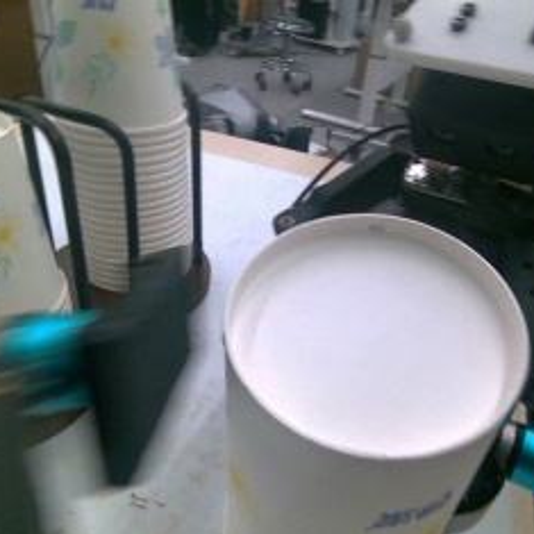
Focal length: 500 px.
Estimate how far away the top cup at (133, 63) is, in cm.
24.4
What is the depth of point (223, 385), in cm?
27.3
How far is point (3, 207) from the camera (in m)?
0.19
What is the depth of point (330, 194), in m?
0.17
